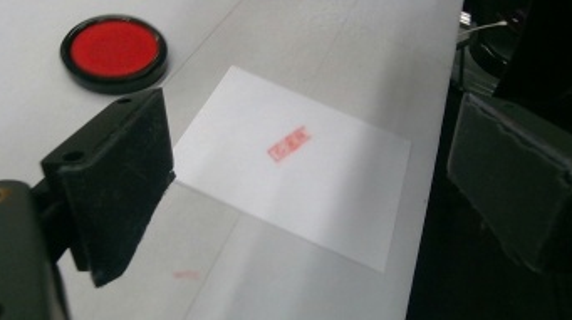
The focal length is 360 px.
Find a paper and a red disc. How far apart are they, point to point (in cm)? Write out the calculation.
Paper: at (275, 154), depth ≈ 24.2 cm
Red disc: at (114, 46), depth ≈ 25.1 cm
Offset in the image plane ≈ 13.5 cm
Depth offset = 25.1 − 24.2 = 0.9 cm
Straight-line distance = √(offset in the image plane² + depth offset²) = √(13.5² + 0.9²) = 13.5 cm
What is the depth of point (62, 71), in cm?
24.6
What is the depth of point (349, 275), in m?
0.207
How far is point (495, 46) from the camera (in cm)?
77.9
